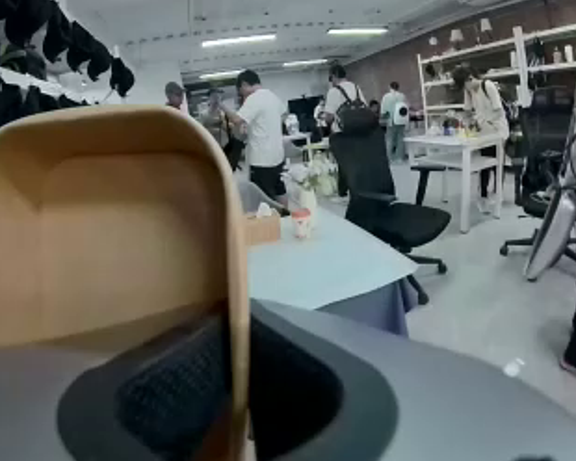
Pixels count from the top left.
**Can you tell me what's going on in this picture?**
A tan, box-like object is seen up close in a bright, open room where several people stand among tables, office chairs and shelves.

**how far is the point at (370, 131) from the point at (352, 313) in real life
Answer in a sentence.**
The point at (370, 131) lies at a distance from the point at (352, 313) of about 1.43 meters.

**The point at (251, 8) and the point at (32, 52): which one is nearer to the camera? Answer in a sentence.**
Of the two, the point at (251, 8) and the point at (32, 52), the one nearest the camera is the point at (32, 52).

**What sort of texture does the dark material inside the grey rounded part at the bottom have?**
It has a mesh-like or woven texture.

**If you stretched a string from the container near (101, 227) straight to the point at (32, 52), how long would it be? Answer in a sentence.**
The real-world distance between the container near (101, 227) and the point at (32, 52) is approximately 1.46 meters.

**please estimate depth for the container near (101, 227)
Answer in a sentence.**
The container near (101, 227) has a depth from the camera of 0.12 meters.

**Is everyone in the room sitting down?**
No, people are standing.

